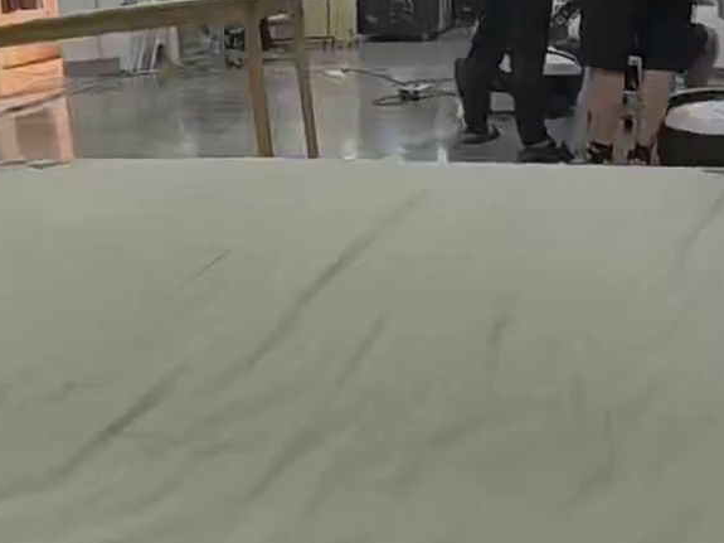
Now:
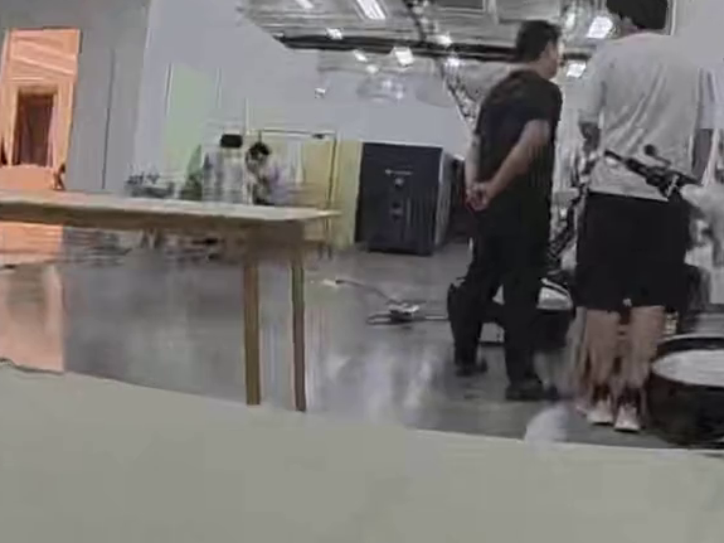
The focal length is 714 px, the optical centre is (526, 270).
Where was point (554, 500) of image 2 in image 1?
[565, 206]
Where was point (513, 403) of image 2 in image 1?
[526, 165]
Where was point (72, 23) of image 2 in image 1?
out of view
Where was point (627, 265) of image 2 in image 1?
[631, 17]
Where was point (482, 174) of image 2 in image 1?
out of view
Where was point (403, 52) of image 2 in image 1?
out of view
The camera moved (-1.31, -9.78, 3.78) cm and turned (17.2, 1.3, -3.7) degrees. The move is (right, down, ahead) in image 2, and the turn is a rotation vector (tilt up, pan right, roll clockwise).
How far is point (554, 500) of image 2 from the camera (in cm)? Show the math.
Same point in image 1: (565, 206)
Lens distortion: too large to triangulate
Depth by eye: about 89.2 cm
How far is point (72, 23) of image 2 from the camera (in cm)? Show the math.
Same point in image 1: out of view, so can't triangulate
Depth by eye: about 622.9 cm
